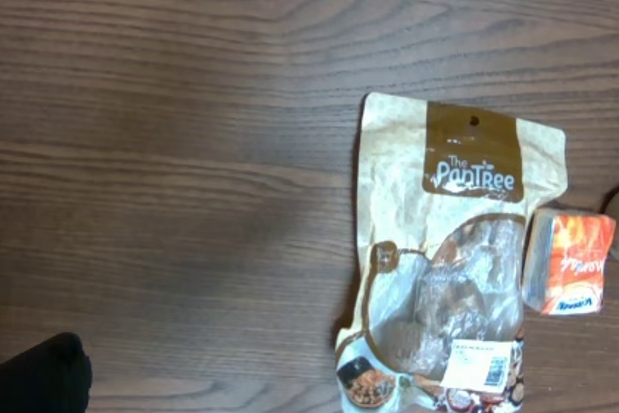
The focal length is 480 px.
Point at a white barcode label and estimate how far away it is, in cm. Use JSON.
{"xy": [478, 363], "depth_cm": 33.6}
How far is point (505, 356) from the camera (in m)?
0.340
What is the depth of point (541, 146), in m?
0.342
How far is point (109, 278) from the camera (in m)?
0.330
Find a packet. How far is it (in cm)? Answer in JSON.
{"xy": [462, 165], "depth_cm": 32.0}
